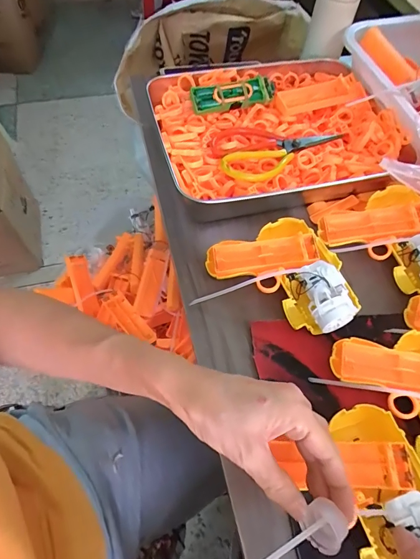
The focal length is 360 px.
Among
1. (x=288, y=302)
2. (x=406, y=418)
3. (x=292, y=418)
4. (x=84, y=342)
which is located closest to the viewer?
(x=292, y=418)

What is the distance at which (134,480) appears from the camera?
41.4cm

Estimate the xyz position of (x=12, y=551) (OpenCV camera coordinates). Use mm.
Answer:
(-119, 164, 219)

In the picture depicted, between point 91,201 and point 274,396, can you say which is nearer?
point 274,396

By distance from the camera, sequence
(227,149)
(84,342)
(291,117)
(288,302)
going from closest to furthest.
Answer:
(84,342) < (288,302) < (227,149) < (291,117)

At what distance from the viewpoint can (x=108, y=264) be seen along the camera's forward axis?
2.064ft

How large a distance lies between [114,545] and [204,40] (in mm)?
966

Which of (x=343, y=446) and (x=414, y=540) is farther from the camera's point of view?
(x=343, y=446)

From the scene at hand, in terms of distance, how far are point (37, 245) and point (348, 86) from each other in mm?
1100

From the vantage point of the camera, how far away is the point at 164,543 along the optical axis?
0.455 meters

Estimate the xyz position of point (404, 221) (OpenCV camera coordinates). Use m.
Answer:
(0.221, -0.065, 0.412)

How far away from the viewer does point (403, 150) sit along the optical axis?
0.468 metres

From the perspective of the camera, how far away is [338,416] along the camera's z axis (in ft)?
1.005

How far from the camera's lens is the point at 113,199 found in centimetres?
147.1

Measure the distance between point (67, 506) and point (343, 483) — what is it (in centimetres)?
24.3

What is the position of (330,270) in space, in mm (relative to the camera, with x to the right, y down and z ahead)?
(121, -9, 364)

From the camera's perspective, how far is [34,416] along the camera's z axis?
0.401 m

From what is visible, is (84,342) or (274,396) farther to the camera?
(84,342)

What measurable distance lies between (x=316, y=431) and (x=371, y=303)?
21.3 centimetres

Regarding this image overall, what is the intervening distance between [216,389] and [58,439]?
0.251 m

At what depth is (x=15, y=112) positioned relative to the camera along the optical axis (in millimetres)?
1821

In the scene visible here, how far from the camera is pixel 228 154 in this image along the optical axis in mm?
430

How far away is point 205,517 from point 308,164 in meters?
0.874
